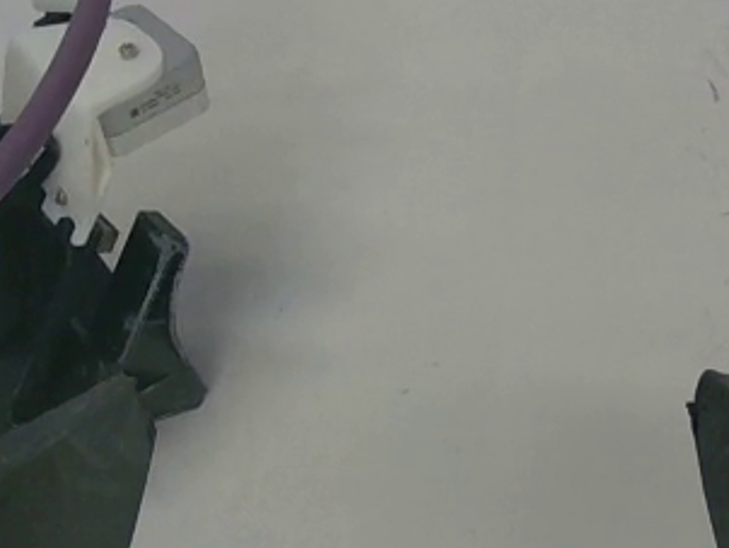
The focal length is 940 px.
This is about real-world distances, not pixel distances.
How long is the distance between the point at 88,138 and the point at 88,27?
0.055 metres

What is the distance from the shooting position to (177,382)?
39.6 centimetres

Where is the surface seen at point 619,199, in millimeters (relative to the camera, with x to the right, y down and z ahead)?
(112, -33, 410)

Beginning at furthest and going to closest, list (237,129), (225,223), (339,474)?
(237,129) > (225,223) > (339,474)

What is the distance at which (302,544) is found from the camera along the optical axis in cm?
37.1

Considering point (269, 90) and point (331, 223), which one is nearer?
point (331, 223)

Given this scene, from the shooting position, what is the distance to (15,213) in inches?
12.66

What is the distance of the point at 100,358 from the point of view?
34.9 cm

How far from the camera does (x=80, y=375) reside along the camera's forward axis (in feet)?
1.155

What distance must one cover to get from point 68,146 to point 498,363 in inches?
7.31

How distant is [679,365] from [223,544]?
19.5 centimetres

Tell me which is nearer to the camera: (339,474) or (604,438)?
(604,438)

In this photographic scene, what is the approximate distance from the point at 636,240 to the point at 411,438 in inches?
5.01

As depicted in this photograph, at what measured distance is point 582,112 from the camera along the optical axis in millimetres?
443

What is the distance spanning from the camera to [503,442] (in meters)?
0.367

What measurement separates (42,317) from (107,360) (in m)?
0.028

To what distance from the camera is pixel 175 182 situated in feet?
1.648

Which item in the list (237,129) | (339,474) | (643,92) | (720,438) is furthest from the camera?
(237,129)

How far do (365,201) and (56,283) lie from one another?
166 millimetres

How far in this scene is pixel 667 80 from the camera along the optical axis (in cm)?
43.7

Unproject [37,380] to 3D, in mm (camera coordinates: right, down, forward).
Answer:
(-116, 38, 341)

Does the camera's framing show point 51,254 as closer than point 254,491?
Yes

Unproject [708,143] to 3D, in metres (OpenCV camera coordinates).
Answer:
(0.153, -0.058, 0.411)
